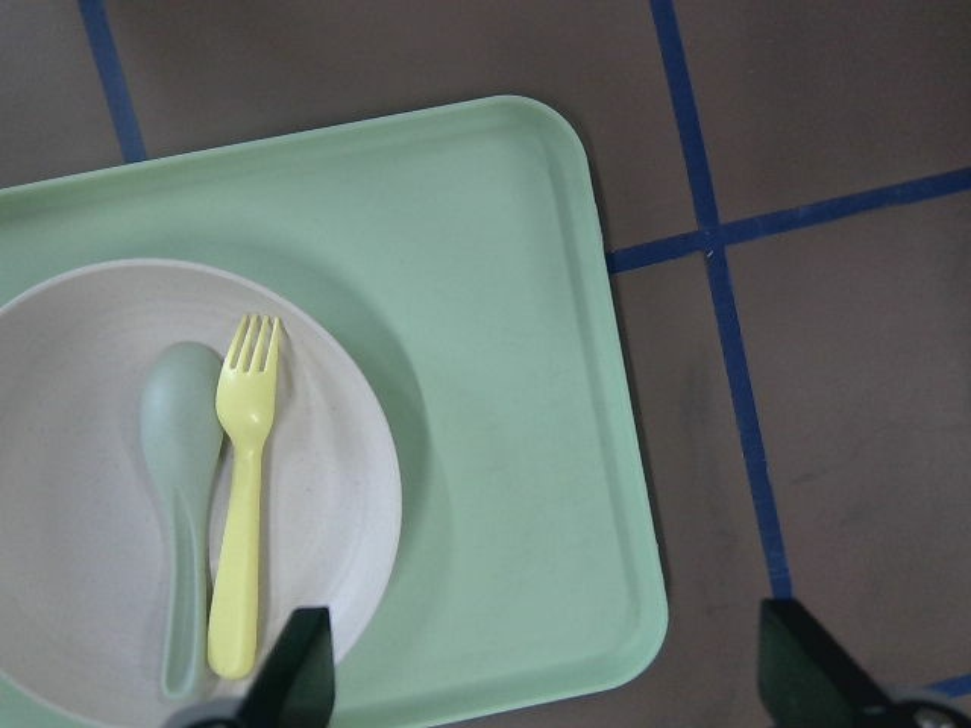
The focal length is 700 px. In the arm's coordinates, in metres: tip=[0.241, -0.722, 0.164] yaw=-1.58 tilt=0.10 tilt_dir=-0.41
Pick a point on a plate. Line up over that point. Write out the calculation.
Plate: pixel (82, 534)
Spot straight below the gripper: (504, 490)
Gap right in the picture ≈ -0.189 m
Gap up in the picture ≈ -0.015 m
Picture right, in the arm's axes = (cos(yaw), sin(yaw)) = (cos(-1.58), sin(-1.58)) = (-0.009, -1.000)
Picture up, in the arm's axes = (-sin(yaw), cos(yaw)) = (1.000, -0.009)
Move = gap right * picture right + gap up * picture up = -0.189 * (-0.009, -1.000) + (-0.015) * (1.000, -0.009) = (-0.013, 0.189) m
Goal = tip + move = (0.241, -0.722) + (-0.013, 0.189) = (0.228, -0.533) m
Length of the move = sqrt((-0.013)^2 + 0.189^2) = 0.189 m
Lined up already (within 0.02 m)? 0.189 >= 0.02, so no
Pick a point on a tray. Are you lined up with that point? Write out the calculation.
Tray: pixel (433, 234)
Spot straight below the gripper: (504, 490)
Gap right in the picture ≈ -0.030 m
Gap up in the picture ≈ 0.115 m
Picture right, in the arm's axes = (cos(yaw), sin(yaw)) = (cos(-1.58), sin(-1.58)) = (-0.009, -1.000)
Picture up, in the arm's axes = (-sin(yaw), cos(yaw)) = (1.000, -0.009)
Move = gap right * picture right + gap up * picture up = -0.030 * (-0.009, -1.000) + 0.115 * (1.000, -0.009) = (0.115, 0.029) m
Goal = tip + move = (0.241, -0.722) + (0.115, 0.029) = (0.356, -0.693) m
Length of the move = sqrt(0.115^2 + 0.029^2) = 0.119 m
Lined up (within 0.02 m)? 0.119 >= 0.02, so no
